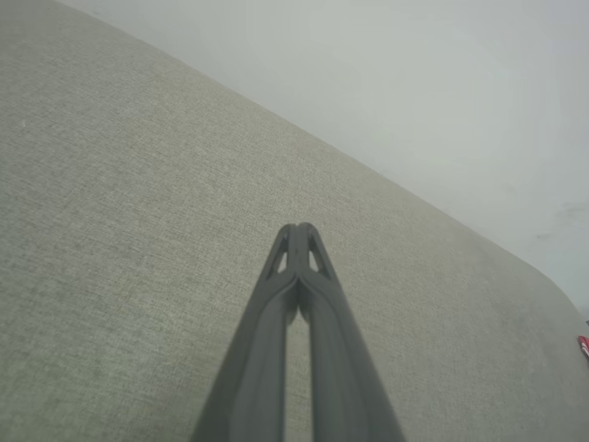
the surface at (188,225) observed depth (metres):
0.224
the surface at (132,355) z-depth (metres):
0.159
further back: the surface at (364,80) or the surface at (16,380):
surface at (364,80)
